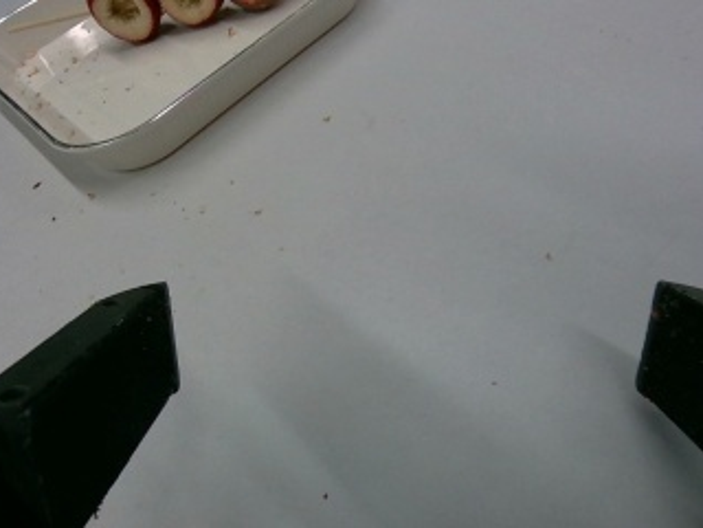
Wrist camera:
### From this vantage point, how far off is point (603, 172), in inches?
5.2 in

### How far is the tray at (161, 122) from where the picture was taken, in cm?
16.2 cm

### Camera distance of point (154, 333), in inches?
3.3 in

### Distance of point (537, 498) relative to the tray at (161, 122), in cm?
15.4 cm

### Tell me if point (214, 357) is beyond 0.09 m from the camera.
yes

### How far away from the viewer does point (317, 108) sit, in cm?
17.5 cm

